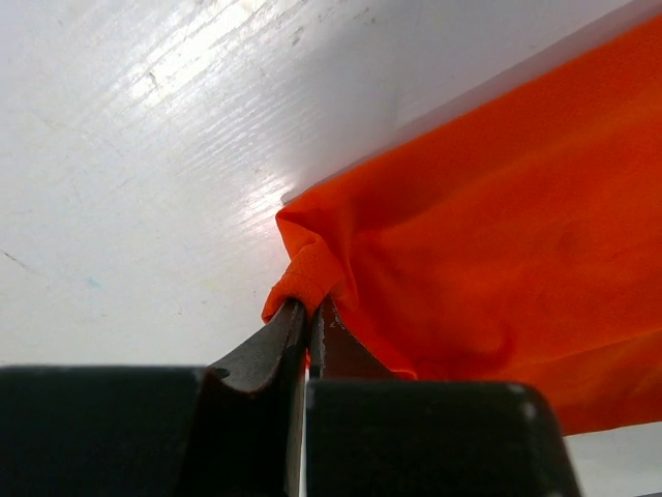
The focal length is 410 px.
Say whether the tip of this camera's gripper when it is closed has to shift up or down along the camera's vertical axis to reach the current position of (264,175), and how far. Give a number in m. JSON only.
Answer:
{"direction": "up", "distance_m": 0.046}

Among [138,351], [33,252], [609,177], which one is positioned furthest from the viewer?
[138,351]

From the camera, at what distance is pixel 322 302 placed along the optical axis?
0.129m

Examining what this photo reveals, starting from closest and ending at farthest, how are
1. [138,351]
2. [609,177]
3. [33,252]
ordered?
[609,177] < [33,252] < [138,351]

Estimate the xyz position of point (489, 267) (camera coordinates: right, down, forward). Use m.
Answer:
(0.068, 0.007, 0.171)

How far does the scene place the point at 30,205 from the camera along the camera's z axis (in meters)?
0.165

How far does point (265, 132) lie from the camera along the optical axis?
14.1 centimetres

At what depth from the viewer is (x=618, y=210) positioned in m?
0.152

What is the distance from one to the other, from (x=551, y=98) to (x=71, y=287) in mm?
215

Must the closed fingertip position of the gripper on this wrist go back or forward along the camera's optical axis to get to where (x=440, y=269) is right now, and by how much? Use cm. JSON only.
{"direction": "forward", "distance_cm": 2.3}

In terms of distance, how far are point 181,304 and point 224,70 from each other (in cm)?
11.4

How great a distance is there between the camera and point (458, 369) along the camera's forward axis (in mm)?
206

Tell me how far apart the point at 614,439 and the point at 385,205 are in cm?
22.9

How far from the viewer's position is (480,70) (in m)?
0.126

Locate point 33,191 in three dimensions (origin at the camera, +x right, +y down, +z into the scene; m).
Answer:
(-0.119, -0.024, 0.160)

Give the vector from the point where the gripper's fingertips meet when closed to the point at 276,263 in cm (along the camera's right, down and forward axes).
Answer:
(-1.7, -1.2, 2.8)

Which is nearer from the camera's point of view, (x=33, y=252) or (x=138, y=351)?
(x=33, y=252)

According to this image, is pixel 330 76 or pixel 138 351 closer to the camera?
pixel 330 76

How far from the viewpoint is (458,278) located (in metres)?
0.175

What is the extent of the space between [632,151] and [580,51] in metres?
0.041

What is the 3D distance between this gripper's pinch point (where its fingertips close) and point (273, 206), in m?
0.040

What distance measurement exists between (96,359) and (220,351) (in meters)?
0.074

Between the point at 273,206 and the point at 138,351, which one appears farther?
the point at 138,351

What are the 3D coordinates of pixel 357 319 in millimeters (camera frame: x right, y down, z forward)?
(13, 31, 186)

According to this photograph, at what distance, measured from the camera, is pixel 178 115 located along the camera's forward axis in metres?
0.139

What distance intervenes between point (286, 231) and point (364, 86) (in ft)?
0.201

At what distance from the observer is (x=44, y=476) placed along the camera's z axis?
0.029 m
